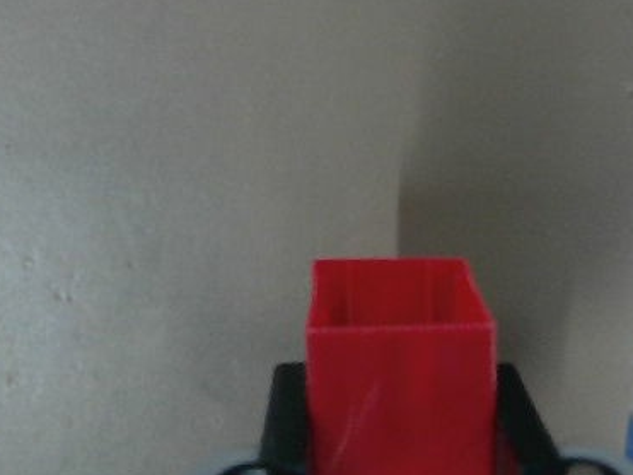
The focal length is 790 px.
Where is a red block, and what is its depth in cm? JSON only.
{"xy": [398, 328], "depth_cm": 13.3}
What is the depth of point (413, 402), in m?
0.132
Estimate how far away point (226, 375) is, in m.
0.195
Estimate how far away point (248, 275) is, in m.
0.190
